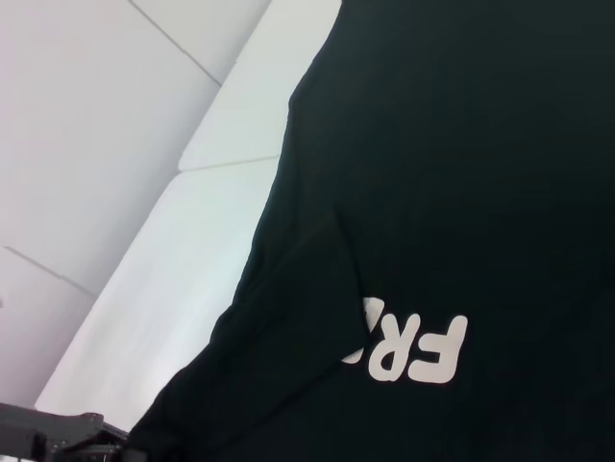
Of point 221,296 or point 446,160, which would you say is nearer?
point 446,160

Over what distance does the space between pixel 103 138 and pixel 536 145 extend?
0.67 metres

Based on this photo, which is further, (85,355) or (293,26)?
(293,26)

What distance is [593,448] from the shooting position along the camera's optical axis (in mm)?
281

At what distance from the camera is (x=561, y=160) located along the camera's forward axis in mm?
394

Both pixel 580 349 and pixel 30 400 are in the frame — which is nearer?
pixel 580 349

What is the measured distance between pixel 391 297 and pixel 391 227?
69 mm

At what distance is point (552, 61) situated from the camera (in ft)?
1.49

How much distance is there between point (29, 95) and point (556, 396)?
0.77m

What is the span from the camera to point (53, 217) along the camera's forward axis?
0.84 meters

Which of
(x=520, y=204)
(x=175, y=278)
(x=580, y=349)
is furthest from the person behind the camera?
(x=175, y=278)

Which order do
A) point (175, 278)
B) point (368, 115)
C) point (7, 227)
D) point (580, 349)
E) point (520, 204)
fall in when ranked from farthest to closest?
1. point (7, 227)
2. point (175, 278)
3. point (368, 115)
4. point (520, 204)
5. point (580, 349)

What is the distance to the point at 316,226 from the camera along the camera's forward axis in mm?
541

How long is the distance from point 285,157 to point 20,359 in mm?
496

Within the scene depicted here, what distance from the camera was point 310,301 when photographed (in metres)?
0.48

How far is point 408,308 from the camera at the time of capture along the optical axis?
0.41 m

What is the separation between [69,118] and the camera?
0.85m

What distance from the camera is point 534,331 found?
336 millimetres

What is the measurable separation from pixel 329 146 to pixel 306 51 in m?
0.25

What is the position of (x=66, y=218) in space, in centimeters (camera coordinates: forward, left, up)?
(85.6, 36.0, 1.9)

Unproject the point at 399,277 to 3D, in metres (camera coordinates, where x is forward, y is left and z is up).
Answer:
(0.434, -0.064, -0.034)

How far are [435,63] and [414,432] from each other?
0.36m

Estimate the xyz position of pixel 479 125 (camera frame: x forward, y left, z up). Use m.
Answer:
(0.469, -0.133, 0.085)
